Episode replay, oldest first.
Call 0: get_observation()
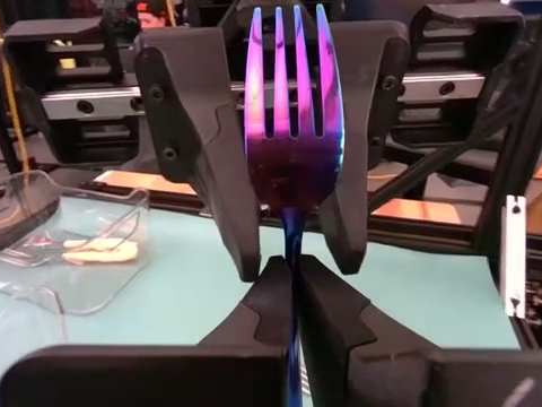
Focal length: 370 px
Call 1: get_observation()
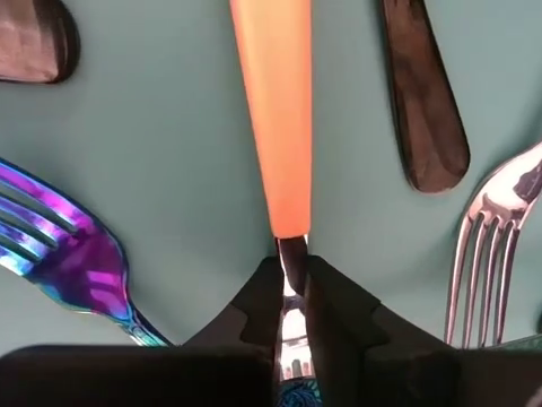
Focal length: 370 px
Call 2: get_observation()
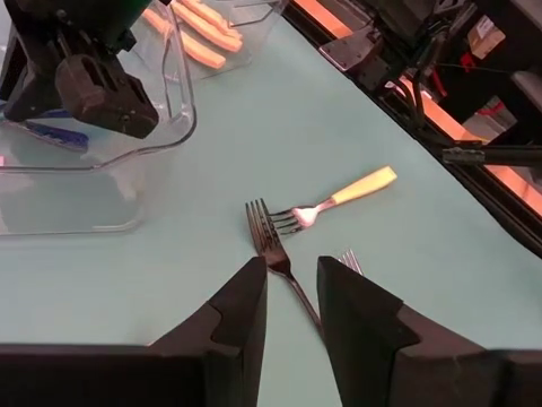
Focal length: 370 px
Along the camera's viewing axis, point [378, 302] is 76 mm out.
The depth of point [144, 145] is 324 mm.
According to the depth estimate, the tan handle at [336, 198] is 382 mm from the camera.
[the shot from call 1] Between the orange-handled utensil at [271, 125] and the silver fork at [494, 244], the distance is 86 mm.
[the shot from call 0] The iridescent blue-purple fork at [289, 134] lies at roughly 86 mm from the camera.
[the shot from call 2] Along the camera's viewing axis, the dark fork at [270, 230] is 324 mm out.
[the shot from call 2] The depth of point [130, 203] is 287 mm.
